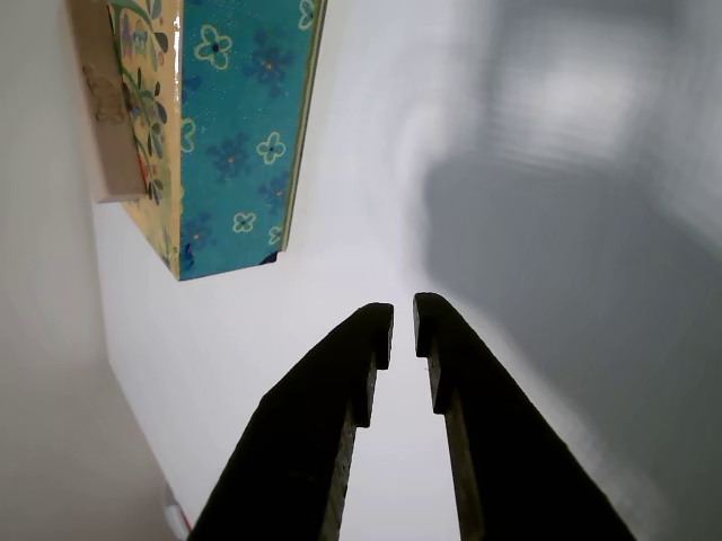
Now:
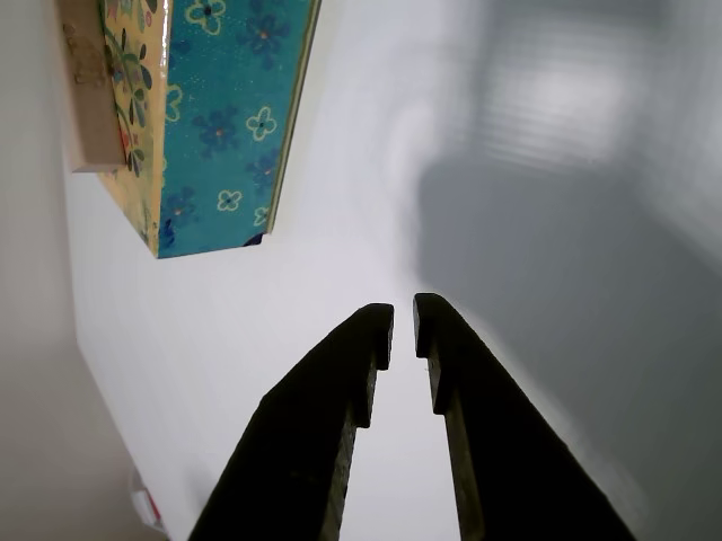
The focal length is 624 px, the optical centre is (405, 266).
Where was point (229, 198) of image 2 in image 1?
[244, 220]
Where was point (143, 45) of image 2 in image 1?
[157, 83]
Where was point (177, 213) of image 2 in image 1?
[196, 237]
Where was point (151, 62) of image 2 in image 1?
[165, 98]
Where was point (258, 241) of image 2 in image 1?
[274, 259]
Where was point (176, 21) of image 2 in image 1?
[186, 60]
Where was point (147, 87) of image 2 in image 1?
[162, 121]
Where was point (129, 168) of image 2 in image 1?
[149, 197]
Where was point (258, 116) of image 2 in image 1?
[268, 141]
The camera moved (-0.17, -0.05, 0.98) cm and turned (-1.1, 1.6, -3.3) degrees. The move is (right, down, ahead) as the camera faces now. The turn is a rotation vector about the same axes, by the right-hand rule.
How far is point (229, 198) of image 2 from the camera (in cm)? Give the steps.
Same point in image 1: (244, 220)
Lens distortion: too large to triangulate
Depth by eye: about 20.5 cm
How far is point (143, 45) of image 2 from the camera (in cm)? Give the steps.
Same point in image 1: (157, 83)
Lens distortion: too large to triangulate
Depth by eye: about 15.4 cm
